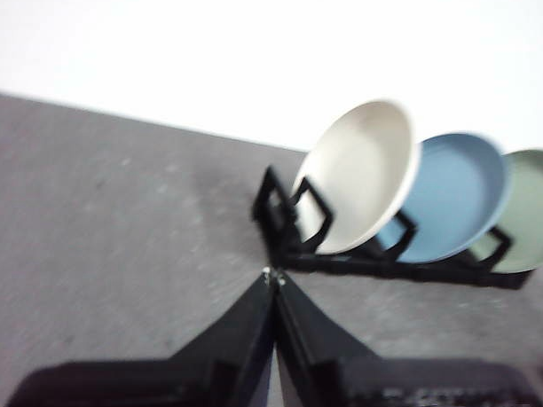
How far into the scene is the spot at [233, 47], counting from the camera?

About 28.7 in.

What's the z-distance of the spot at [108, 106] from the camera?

About 28.1 in.

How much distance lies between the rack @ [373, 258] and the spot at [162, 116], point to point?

About 18.6 in.

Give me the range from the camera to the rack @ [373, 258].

About 20.1 in.

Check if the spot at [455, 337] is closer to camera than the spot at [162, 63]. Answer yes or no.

Yes.

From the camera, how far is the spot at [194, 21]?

About 27.0 in.

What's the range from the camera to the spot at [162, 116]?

About 29.6 in.

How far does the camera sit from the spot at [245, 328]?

About 3.6 in.

